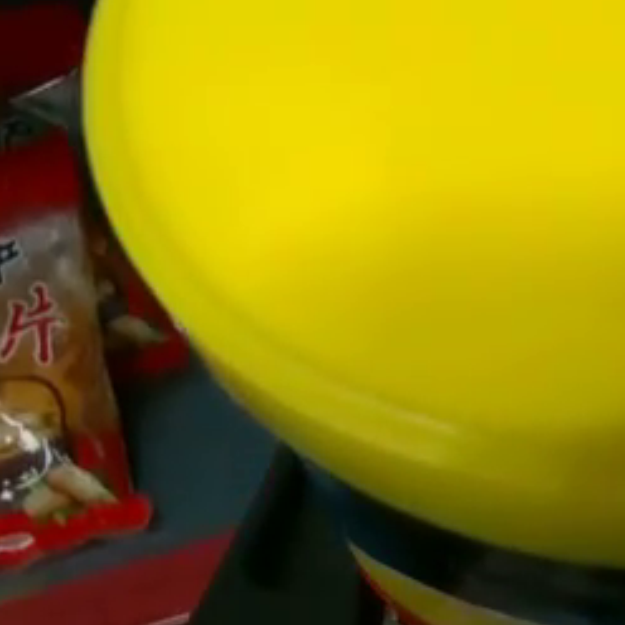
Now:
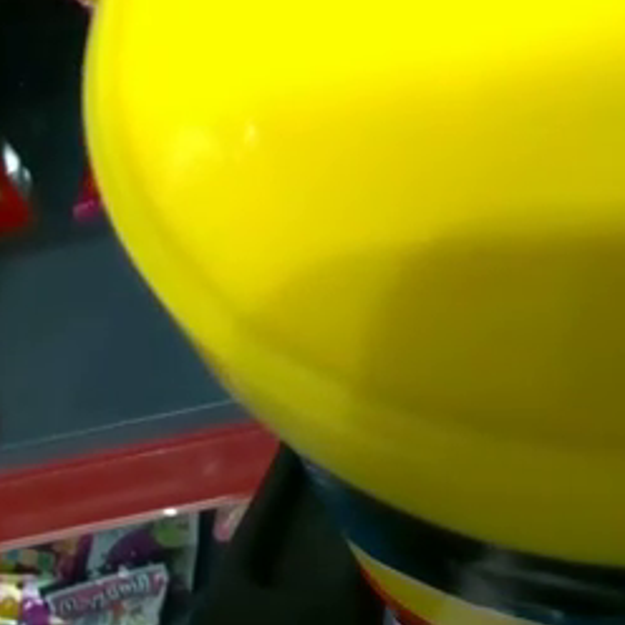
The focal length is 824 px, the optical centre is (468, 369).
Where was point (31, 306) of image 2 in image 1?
[191, 419]
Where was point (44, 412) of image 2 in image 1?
[201, 497]
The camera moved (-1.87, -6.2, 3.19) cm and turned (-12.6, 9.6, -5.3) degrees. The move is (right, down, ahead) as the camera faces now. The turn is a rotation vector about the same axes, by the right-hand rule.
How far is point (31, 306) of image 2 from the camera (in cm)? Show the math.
In image 1: (191, 419)
Lens distortion: small
Without the rotation = (191, 419) rotated by (12.6, -9.6, 5.3) degrees = (26, 198)
Parallax in y = 198 - 306 = -108 px
Pixels from centre = 198 - 369 = -171 px
Depth = (focal length * move down - pixels from centre * move ahead) / parallax = (824 * (-6.2) - (-171) * 3.19) / (-108) = (-5108.8 - (-545.49)) / (-108) = -4563.31 / (-108) = 42.3 cm
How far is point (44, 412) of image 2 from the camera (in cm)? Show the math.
In image 1: (201, 497)
Lens distortion: small
Without the rotation = (201, 497) rotated by (12.6, -9.6, 5.3) degrees = (37, 284)
Parallax in y = 284 - 412 = -128 px
Pixels from centre = 284 - 369 = -85 px
Depth = (focal length * move down - pixels from centre * move ahead) / parallax = (824 * (-6.2) - (-85) * 3.19) / (-128) = (-5108.8 - (-271.15)) / (-128) = -4837.65 / (-128) = 37.8 cm
